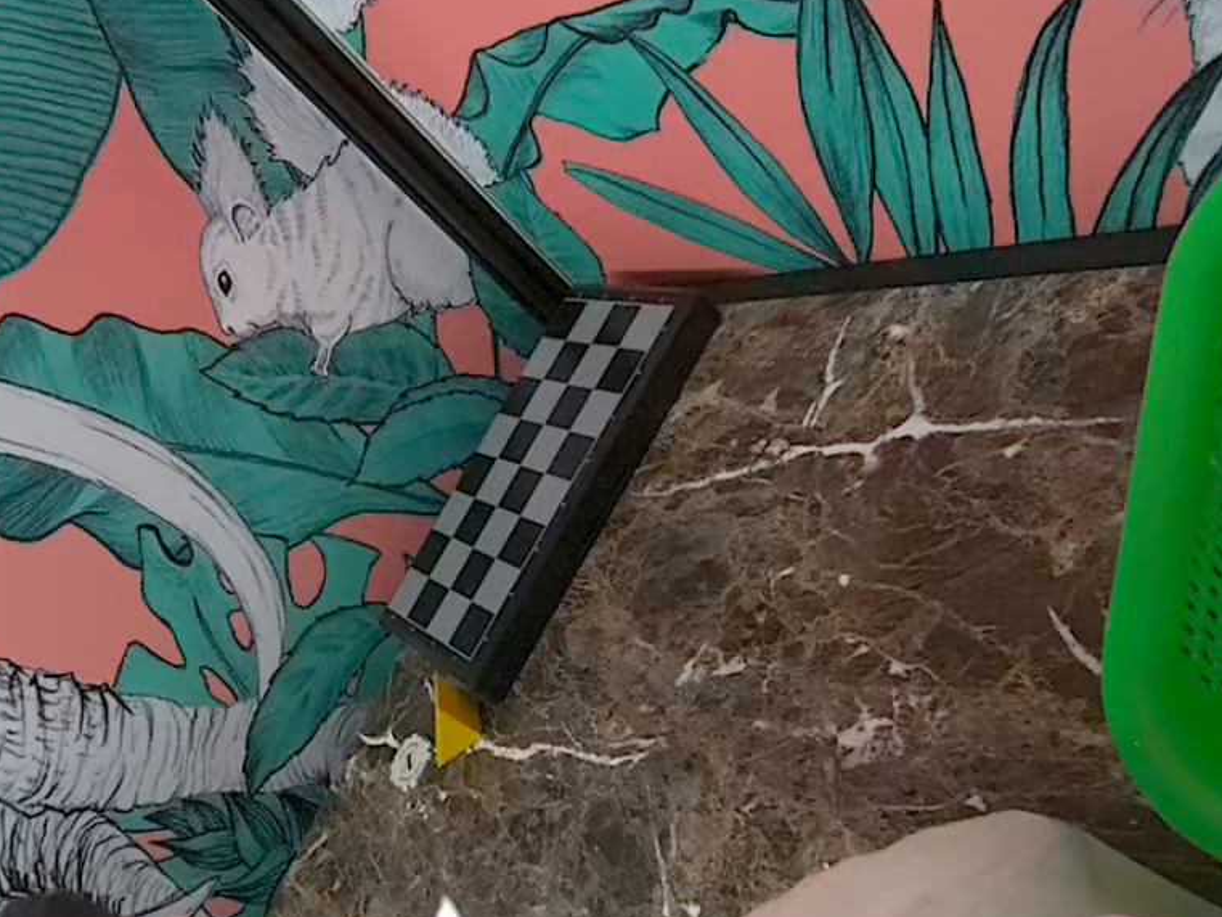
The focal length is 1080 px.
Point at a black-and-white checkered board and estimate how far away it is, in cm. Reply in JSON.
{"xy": [607, 368], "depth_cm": 73.2}
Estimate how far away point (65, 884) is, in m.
0.749
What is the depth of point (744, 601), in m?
0.594
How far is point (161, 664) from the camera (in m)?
0.765
